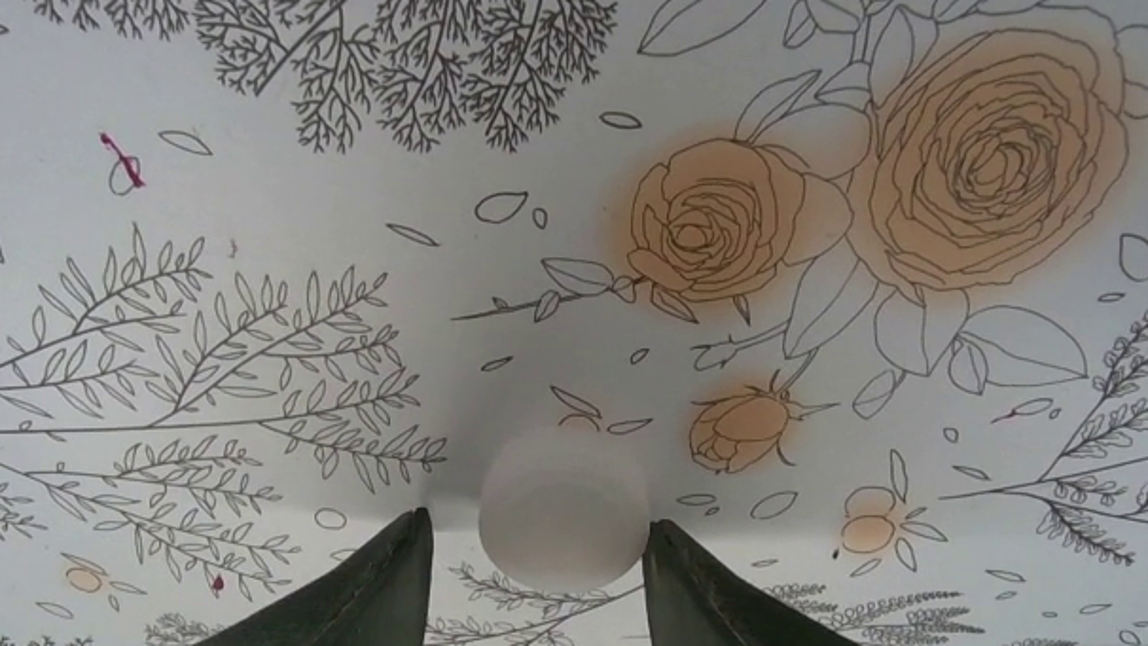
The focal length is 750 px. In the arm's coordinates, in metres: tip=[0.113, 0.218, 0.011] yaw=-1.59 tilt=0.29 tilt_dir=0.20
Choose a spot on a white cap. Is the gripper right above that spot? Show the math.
White cap: pixel (563, 510)
Going straight down, the gripper lands at: (536, 532)
Error right in the image ≈ 0.005 m
Error up in the image ≈ 0.010 m
Image right, in the arm's axes = (cos(yaw), sin(yaw)) = (cos(-1.59), sin(-1.59)) = (-0.019, -1.000)
Image up, in the arm's axes = (-sin(yaw), cos(yaw)) = (1.000, -0.019)
Move = error right × image right + error up × image up = 0.005 × (-0.019, -1.000) + 0.010 × (1.000, -0.019) = (0.010, -0.005) m
Target = tip + move = (0.113, 0.218) + (0.010, -0.005) = (0.123, 0.213) m
Length of the move = √(0.010² + (-0.005)²) = 0.011 m
Lined up (within 0.02 m)? 0.011 < 0.02, so yes
